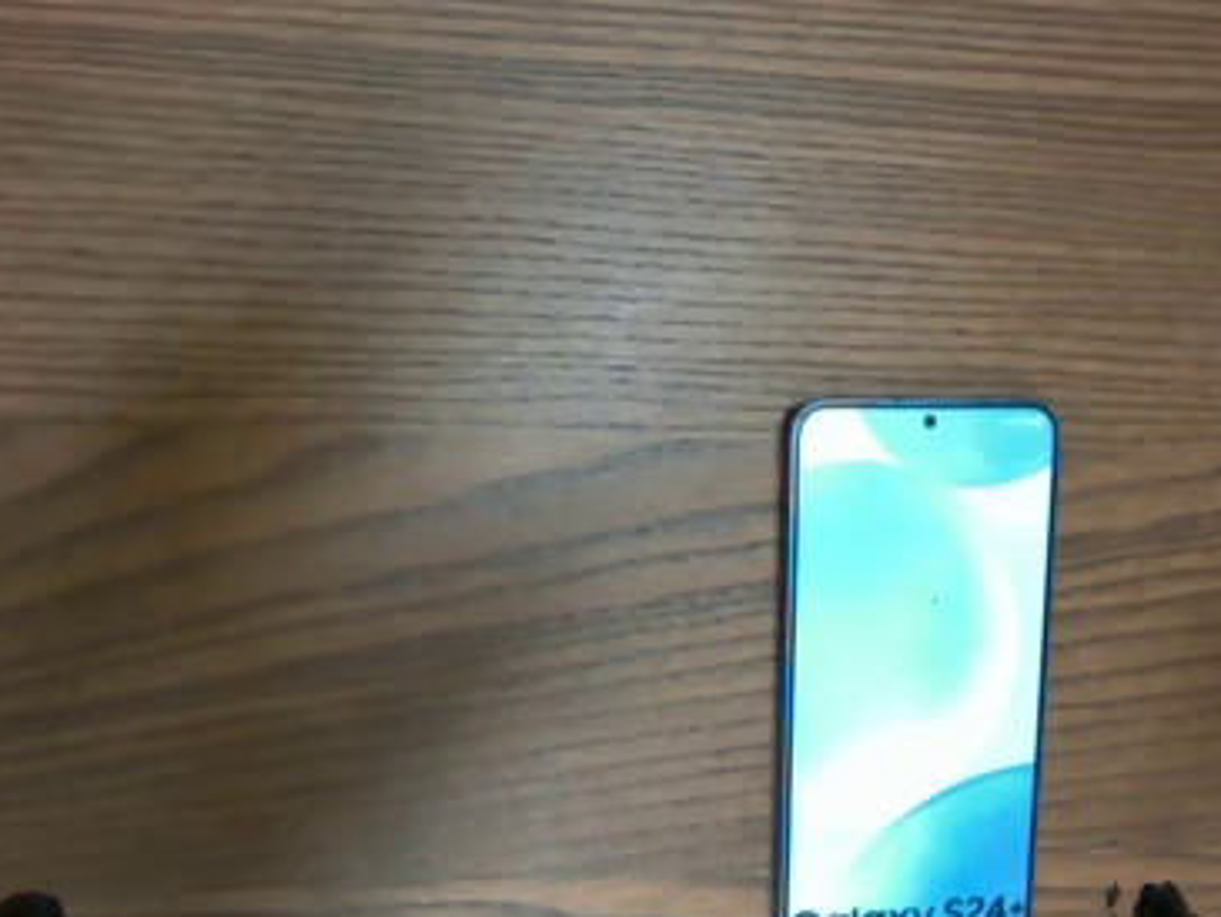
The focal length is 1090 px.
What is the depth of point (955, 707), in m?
0.299
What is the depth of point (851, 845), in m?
0.300
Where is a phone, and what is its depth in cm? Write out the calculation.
Pixel: (918, 577)
Edge pixels: (784, 683), (1042, 688)
Span in pixels = sqrt((1042 - 784)**2 + (688 - 683)**2) = 258 px
True span ~ 7.4 cm
Distance = focal length * true span / span in pixels = 1090 * 7.4 / 258 = 31.3 cm
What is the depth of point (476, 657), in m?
0.283
